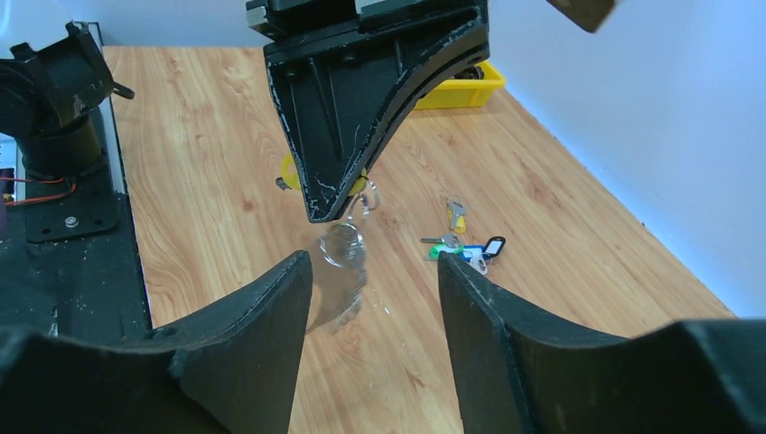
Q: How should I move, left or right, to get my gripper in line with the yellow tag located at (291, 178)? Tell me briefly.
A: Left, that's it.
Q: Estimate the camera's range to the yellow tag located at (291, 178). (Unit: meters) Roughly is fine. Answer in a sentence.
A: I'd estimate 0.21 m.
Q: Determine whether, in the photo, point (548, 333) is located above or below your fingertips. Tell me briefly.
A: In the photo, point (548, 333) is below the fingertips.
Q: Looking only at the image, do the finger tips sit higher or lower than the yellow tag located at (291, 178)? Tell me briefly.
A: The finger tips are lower in the image.
